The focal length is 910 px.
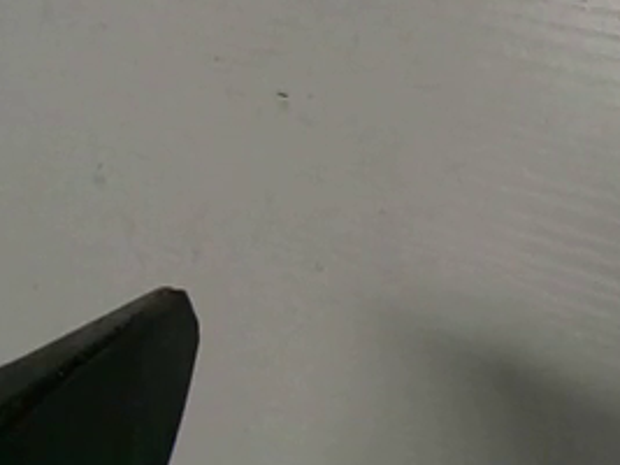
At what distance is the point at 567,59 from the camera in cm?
20.2

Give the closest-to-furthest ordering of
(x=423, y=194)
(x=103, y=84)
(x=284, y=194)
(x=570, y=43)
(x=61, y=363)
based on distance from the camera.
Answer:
(x=61, y=363) < (x=570, y=43) < (x=423, y=194) < (x=284, y=194) < (x=103, y=84)

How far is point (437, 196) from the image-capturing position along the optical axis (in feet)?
0.736

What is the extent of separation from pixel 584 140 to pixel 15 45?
0.184 m

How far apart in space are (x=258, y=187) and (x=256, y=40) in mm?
39

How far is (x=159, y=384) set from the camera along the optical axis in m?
0.142

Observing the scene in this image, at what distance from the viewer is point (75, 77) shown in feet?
0.941

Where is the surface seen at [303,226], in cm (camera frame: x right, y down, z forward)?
(-0.1, -0.2, 24.7)

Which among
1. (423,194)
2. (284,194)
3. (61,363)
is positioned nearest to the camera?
(61,363)

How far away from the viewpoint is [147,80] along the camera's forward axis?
0.891ft

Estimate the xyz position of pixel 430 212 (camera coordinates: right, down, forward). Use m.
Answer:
(0.030, -0.005, 0.226)

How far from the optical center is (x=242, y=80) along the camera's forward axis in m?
0.253

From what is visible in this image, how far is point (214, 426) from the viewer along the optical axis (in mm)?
271

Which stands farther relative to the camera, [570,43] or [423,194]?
[423,194]

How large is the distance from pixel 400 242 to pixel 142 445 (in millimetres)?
111

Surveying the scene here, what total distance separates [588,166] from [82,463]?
0.433 feet

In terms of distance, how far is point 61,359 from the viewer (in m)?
0.117

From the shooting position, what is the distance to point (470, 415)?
0.225 m

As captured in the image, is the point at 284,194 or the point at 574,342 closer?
the point at 574,342

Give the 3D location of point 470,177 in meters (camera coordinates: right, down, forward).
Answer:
(0.039, -0.013, 0.219)

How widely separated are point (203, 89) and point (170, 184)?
30 mm

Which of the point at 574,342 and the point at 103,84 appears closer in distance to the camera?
the point at 574,342

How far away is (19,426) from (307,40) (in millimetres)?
159
